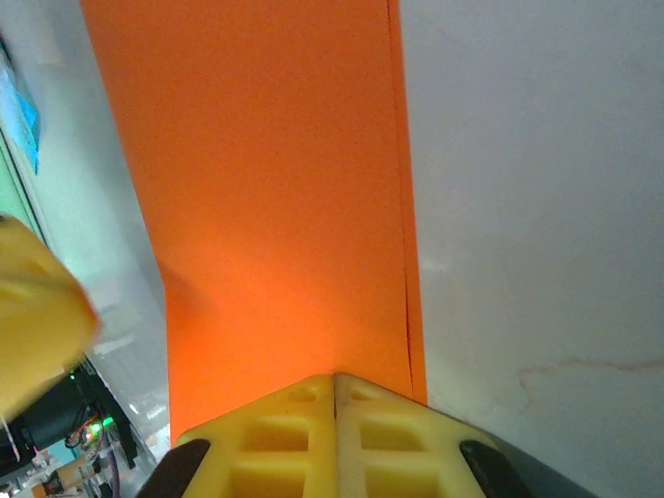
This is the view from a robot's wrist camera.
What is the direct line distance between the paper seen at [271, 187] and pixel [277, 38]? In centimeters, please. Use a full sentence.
The actual distance between the paper seen at [271, 187] and pixel [277, 38] is close to 2.9 cm.
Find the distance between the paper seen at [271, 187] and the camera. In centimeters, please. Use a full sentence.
The paper seen at [271, 187] sits 8.7 cm from the camera.
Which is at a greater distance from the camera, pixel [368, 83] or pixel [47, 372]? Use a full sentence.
From the camera's viewpoint, the farther of pixel [368, 83] and pixel [47, 372] is pixel [47, 372].
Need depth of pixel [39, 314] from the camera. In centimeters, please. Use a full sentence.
The estimated depth of pixel [39, 314] from the camera is 8.8 cm.
